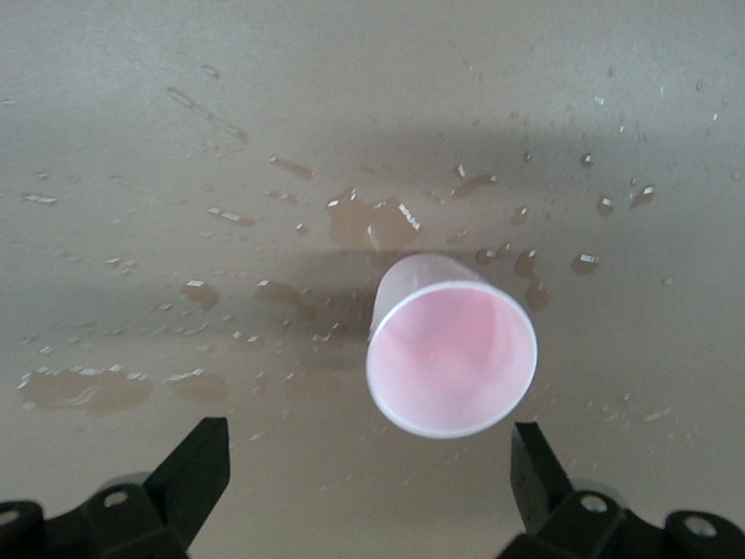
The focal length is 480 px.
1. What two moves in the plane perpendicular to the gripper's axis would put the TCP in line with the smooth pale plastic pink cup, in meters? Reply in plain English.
To center the smooth pale plastic pink cup on the tool axis, the gripper moves 0.025 m to the right and 0.020 m up.
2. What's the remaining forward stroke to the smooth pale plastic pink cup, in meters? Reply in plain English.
The forward distance from the fingertips along the tool axis to the smooth pale plastic pink cup is 0.131 m.
